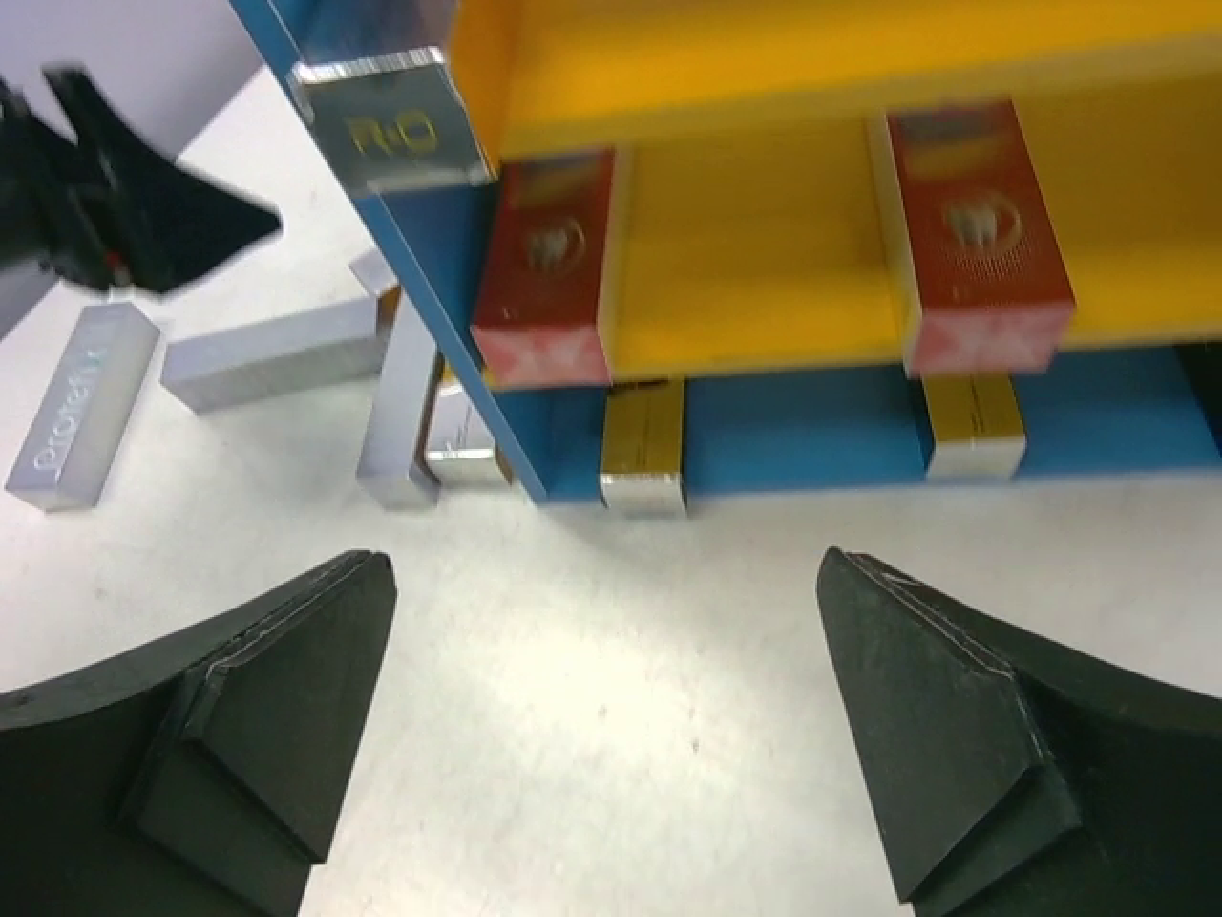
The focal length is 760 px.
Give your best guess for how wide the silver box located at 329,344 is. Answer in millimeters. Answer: ~53 millimeters.
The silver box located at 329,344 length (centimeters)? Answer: ~17.1 centimeters.
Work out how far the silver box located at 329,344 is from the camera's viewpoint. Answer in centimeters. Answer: ~53.0 centimeters.
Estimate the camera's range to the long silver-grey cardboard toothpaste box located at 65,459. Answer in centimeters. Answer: ~52.9 centimeters.
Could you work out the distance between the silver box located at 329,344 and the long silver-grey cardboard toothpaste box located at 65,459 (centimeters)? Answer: ~20.6 centimeters.
